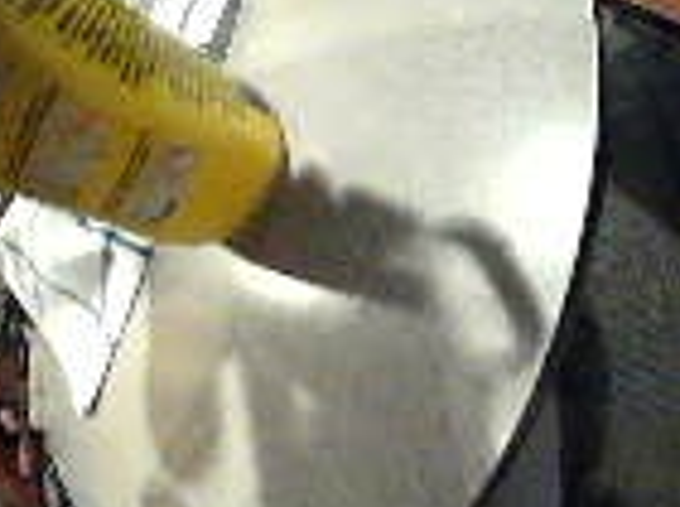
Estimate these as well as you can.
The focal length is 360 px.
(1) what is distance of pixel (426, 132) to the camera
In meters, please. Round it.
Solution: 0.09
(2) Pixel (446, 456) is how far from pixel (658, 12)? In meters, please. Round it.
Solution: 0.52
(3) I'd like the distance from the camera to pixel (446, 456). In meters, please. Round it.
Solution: 0.07
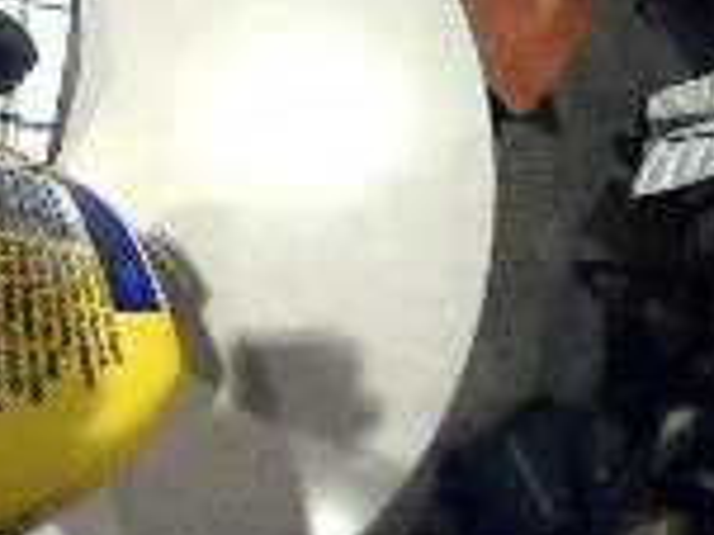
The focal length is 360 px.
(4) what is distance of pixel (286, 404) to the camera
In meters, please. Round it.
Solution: 0.13
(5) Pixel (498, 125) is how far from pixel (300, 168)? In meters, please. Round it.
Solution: 1.00
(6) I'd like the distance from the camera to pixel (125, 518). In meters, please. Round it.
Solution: 0.13
